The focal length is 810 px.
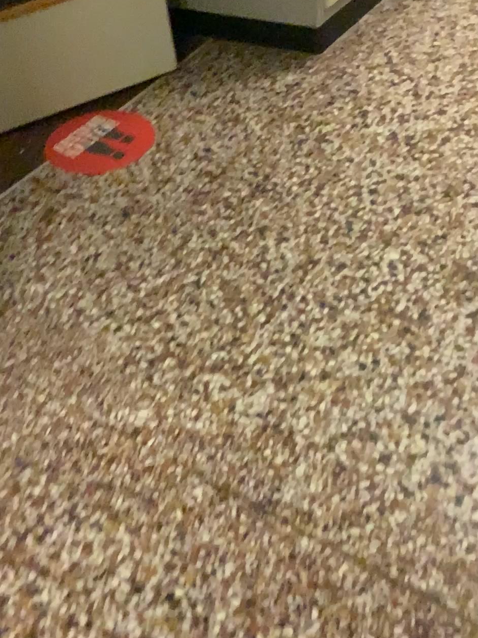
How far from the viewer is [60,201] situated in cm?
200

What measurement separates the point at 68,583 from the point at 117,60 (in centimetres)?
150

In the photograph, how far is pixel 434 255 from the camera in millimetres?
1720

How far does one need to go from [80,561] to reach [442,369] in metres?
0.73

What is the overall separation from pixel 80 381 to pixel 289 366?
41 cm

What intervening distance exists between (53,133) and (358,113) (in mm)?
831

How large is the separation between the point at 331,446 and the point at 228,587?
0.31 meters

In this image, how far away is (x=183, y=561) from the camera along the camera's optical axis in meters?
1.28

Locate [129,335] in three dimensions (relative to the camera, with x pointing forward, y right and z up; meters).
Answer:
(1.65, -0.22, -0.03)

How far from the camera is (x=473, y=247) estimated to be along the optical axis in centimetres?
172

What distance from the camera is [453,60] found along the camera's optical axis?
7.45ft

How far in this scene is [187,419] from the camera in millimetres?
1480

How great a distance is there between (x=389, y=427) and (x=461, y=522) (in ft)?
0.70

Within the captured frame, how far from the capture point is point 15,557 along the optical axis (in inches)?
51.8

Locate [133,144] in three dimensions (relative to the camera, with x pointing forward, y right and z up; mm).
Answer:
(2129, -278, 459)

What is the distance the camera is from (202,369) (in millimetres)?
1561

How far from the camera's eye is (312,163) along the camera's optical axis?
6.54ft

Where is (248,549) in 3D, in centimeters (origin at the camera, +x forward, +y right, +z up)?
(128, 1, -37)
